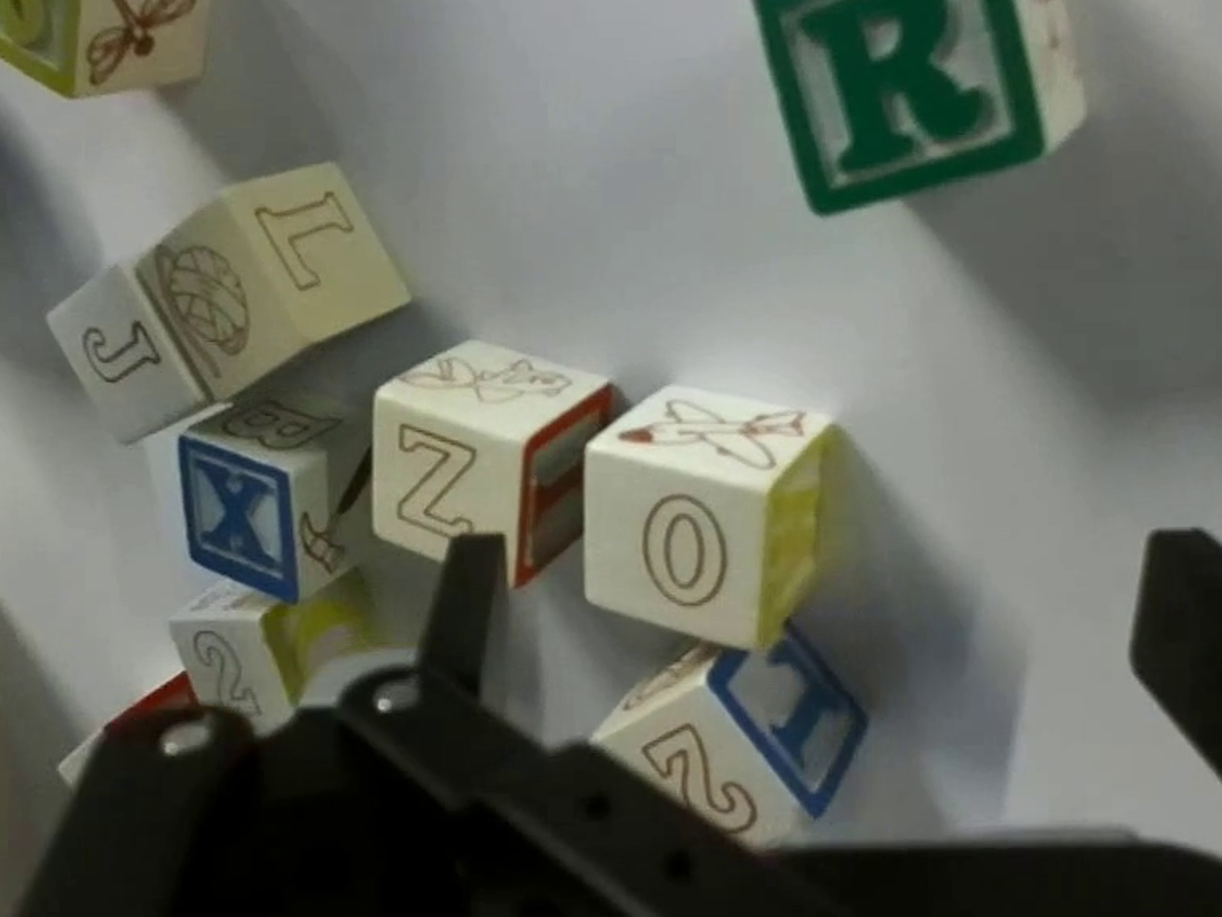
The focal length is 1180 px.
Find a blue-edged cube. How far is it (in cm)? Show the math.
Position in the image: (752, 737)
Edges: (667, 668), (838, 785)
Apparent size = √((838 − 667)² + (785 − 668)²) = 207 px
Physical size ≈ 3.4 cm
Distance = focal length × physical size ÷ apparent size = 1180 × 3.4 ÷ 207 = 19.4 cm
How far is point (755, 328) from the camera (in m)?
0.198
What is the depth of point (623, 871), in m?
0.084
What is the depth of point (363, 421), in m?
0.241
